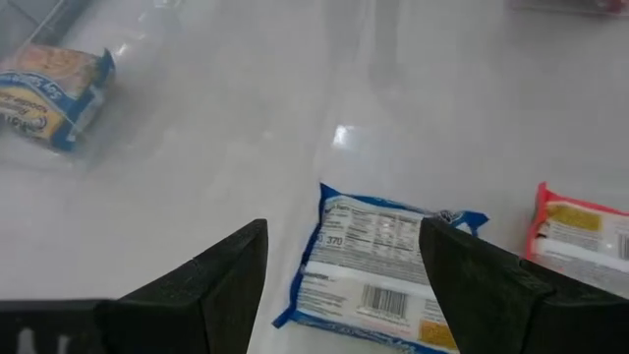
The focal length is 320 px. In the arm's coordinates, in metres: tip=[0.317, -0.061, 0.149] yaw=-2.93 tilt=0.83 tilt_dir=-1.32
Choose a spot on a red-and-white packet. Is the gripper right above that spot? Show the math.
Red-and-white packet: pixel (577, 239)
Where the gripper would land: (341, 290)
Offset right in the picture ≈ 0.166 m
Offset up in the picture ≈ 0.030 m
Picture right, in the arm's axes = (cos(yaw), sin(yaw)) = (cos(-2.93), sin(-2.93)) = (-0.978, -0.210)
Picture up, in the arm's axes = (-sin(yaw), cos(yaw)) = (0.210, -0.978)
Move = offset right × picture right + offset up × picture up = 0.166 × (-0.978, -0.210) + 0.030 × (0.210, -0.978) = (-0.156, -0.064) m
Target = tip + move = (0.317, -0.061) + (-0.156, -0.064) = (0.161, -0.125) m
Distance to move = √((-0.156)² + (-0.064)²) = 0.169 m
Lined up (within 0.02 m)? 0.169 ≥ 0.02, so no
